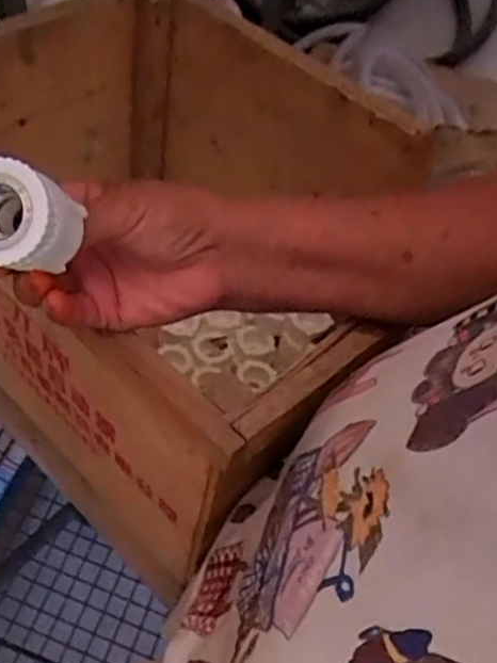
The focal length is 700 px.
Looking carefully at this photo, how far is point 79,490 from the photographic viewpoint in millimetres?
550

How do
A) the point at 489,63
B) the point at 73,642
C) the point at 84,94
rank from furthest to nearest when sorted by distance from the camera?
the point at 489,63, the point at 73,642, the point at 84,94

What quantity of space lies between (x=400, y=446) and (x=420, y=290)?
150mm

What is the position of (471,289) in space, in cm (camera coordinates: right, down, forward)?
(11.7, -2.1, 38.6)

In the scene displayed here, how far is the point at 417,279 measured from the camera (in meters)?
0.38

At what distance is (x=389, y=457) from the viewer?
24.6 centimetres

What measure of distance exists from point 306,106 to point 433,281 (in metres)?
0.27

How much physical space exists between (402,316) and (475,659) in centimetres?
23.2

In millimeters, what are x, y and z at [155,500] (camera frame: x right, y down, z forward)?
(-62, 113, 457)

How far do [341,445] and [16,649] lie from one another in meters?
0.71

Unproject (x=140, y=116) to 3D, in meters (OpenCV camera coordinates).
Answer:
(-0.103, -0.200, 0.670)

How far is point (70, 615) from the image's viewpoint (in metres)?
0.83

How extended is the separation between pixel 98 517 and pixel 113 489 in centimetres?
5.6

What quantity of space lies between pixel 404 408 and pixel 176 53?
0.49 meters

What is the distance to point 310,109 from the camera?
589mm

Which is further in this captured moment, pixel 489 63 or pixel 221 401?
pixel 489 63

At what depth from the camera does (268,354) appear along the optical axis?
25.57 inches

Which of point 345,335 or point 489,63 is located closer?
point 345,335

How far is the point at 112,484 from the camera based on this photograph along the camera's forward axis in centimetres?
49.6

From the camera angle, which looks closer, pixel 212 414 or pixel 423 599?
pixel 423 599

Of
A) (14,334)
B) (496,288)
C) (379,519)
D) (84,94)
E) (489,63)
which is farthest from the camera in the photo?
(489,63)

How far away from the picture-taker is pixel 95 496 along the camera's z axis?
531 mm

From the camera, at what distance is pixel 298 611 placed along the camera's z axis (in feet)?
0.79
